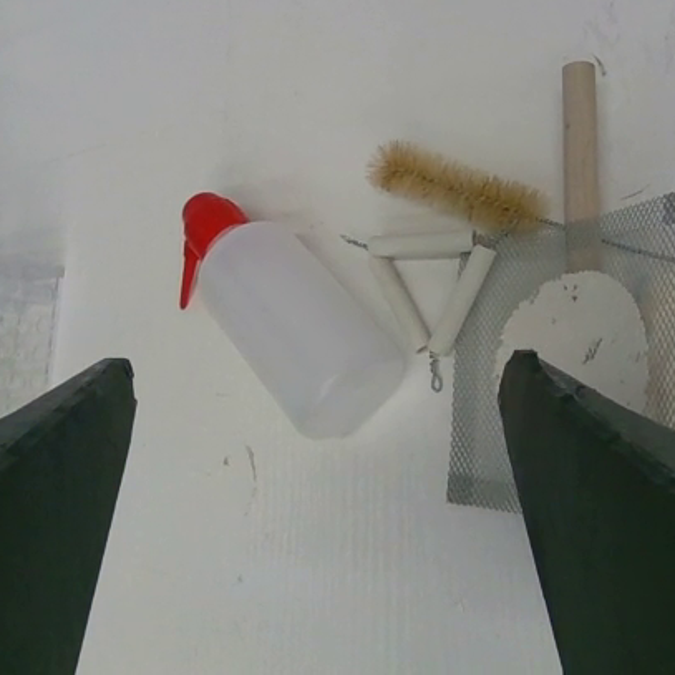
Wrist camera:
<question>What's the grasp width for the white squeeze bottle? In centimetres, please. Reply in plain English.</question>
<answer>My estimate is 5.7 cm.</answer>
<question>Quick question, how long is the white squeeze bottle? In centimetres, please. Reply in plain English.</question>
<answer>close to 14.7 cm</answer>
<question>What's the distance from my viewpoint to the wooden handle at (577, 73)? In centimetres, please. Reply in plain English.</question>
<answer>About 31.2 cm.</answer>
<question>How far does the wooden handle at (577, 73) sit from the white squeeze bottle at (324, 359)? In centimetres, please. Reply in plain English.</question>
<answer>About 16.7 cm, straight-line.</answer>
